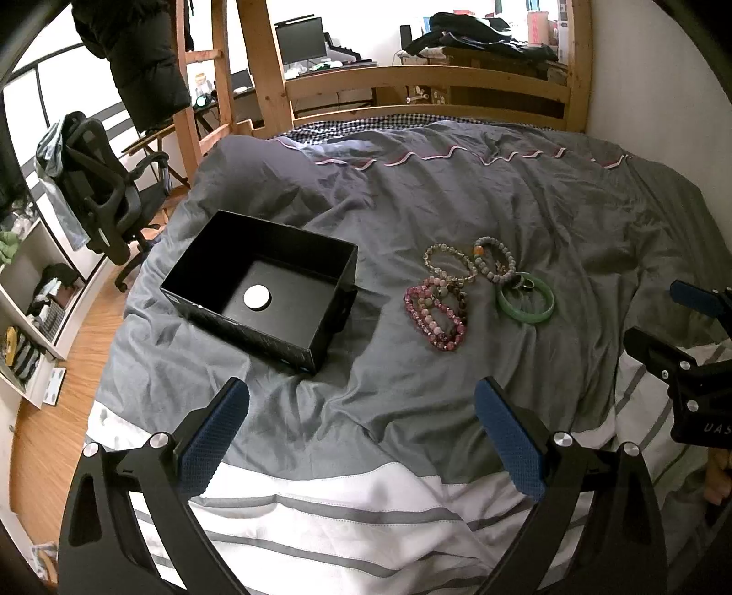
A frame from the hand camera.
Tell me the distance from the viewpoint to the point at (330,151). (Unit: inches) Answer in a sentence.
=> The point at (330,151) lies at roughly 20.8 in from the camera.
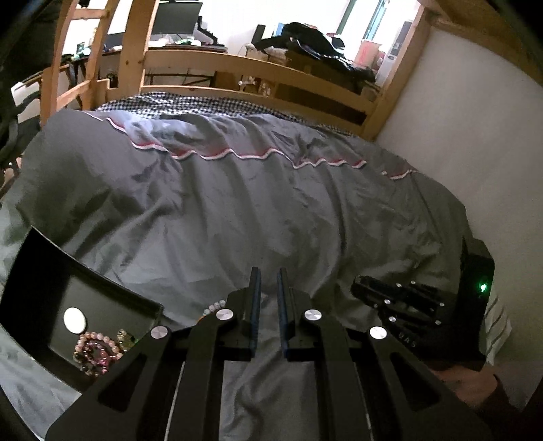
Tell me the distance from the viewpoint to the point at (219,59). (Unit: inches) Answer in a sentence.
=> The point at (219,59) lies at roughly 21.0 in from the camera.
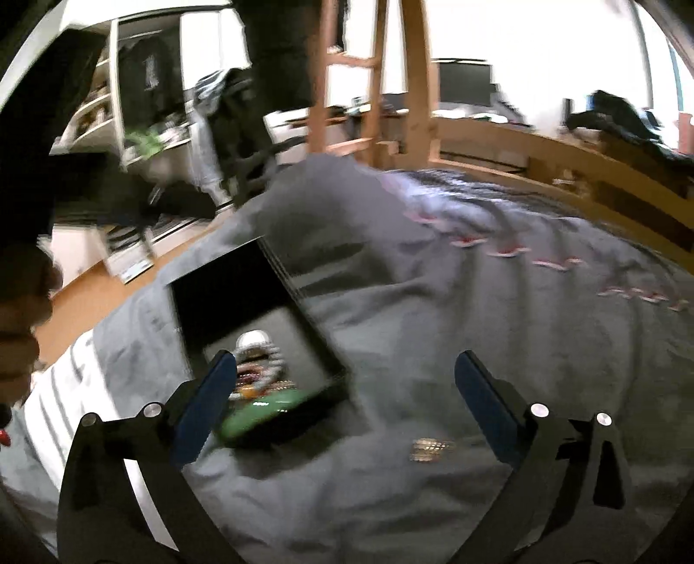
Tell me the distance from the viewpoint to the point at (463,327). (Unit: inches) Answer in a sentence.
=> The point at (463,327) lies at roughly 9.7 in from the camera.
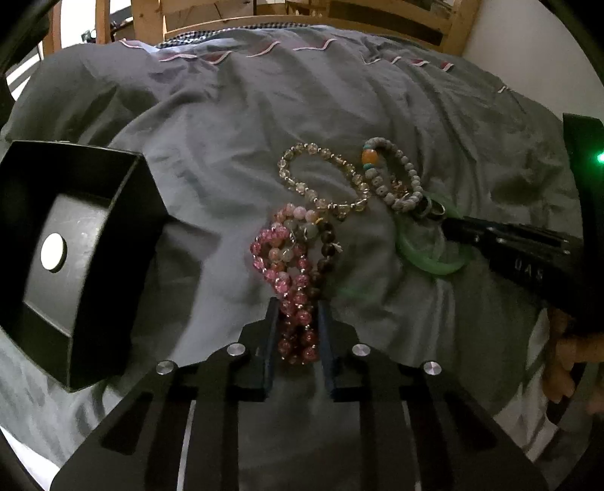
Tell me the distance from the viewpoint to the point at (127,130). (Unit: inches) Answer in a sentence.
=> The point at (127,130) lies at roughly 5.8 in from the camera.
